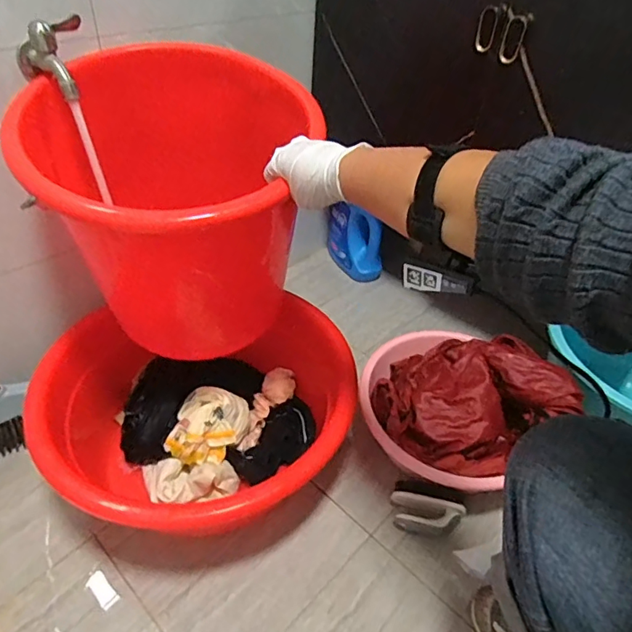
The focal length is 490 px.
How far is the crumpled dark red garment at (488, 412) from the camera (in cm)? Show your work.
Edges: (370, 405), (583, 405)
True size parallel to the image plane ≈ 35.7 cm
Apparent size = 583 − 370 = 213 px
Depth = focal length × true size ÷ apparent size = 490 × 35.7 ÷ 213 = 82.1 cm
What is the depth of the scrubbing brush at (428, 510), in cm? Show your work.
Edges: (391, 503), (464, 503)
True size parallel to the image plane ≈ 11.4 cm
Apparent size = 464 − 391 = 73 px
Depth = focal length × true size ÷ apparent size = 490 × 11.4 ÷ 73 = 76.5 cm
